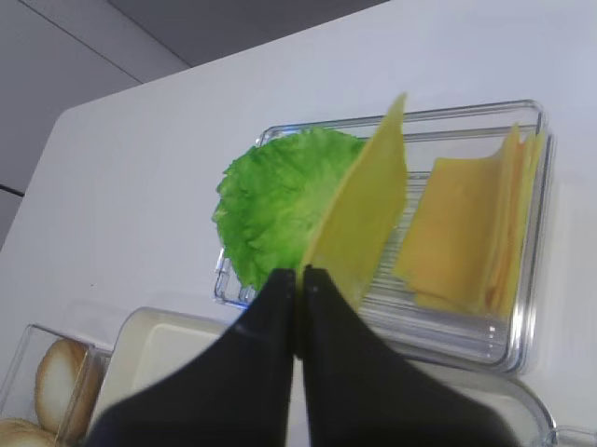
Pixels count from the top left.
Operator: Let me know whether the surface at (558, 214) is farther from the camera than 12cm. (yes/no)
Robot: yes
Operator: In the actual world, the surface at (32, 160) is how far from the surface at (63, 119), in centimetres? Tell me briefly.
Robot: ~33.2cm
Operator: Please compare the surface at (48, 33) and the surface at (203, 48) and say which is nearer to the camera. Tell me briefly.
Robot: Closer: the surface at (48, 33)
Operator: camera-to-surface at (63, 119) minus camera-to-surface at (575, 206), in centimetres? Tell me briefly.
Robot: My estimate is 52.9cm.
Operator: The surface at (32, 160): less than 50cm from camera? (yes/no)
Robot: no
